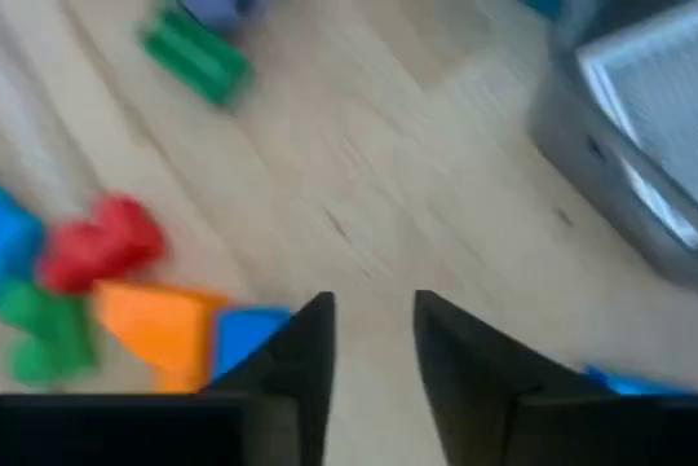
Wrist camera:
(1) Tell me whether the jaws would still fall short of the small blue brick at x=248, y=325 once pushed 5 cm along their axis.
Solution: Yes
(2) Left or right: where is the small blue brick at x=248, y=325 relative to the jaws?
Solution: Left
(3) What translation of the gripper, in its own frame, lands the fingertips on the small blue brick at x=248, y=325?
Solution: Left by 5.2 cm, down by 5.6 cm, forward by 7.8 cm
